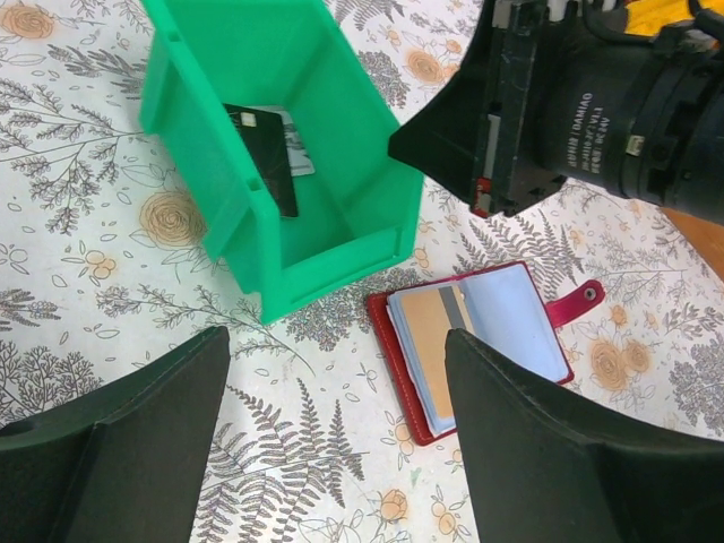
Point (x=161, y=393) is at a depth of 9.3 cm.
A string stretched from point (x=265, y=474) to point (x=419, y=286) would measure 16.5 cm.
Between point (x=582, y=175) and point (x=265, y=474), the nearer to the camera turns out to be point (x=582, y=175).
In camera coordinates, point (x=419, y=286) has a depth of 35.6 cm.
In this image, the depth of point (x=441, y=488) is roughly 31.0 cm.
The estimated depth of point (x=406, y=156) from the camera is 28.5 cm.
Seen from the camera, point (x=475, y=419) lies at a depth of 11.7 cm.
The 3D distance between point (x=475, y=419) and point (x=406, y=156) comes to 19.6 cm.
